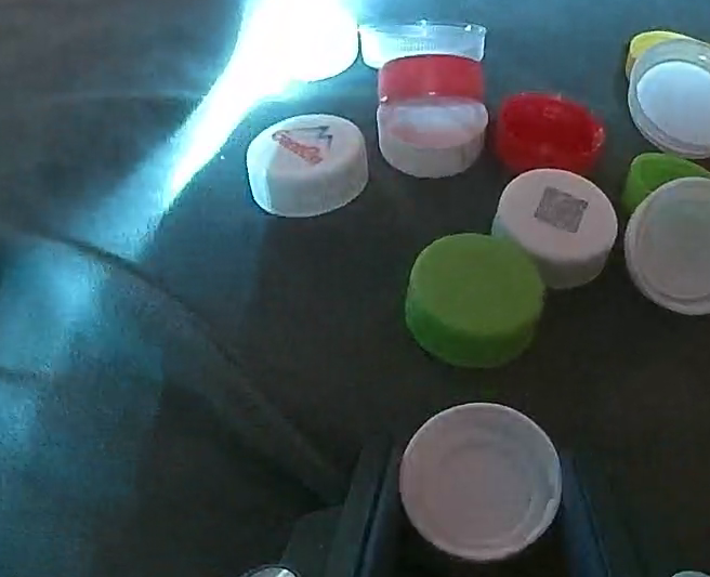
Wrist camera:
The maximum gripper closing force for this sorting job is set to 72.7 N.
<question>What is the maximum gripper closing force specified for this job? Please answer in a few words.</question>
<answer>72.7 N</answer>
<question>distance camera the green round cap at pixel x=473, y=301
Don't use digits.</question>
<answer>One hundred thirty-three millimetres.</answer>
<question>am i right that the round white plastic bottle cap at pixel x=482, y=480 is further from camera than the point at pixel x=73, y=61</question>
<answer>No.</answer>
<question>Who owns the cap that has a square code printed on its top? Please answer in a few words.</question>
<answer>The photo cannot tell.</answer>
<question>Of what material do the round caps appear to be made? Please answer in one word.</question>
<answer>Plastic</answer>
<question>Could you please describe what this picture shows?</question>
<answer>The picture shows a number of round caps in white, green, red and yellow on a dark surface, with a bright glare at the upper left and a white cap between the dark jaws of a gripper at the bottom.</answer>
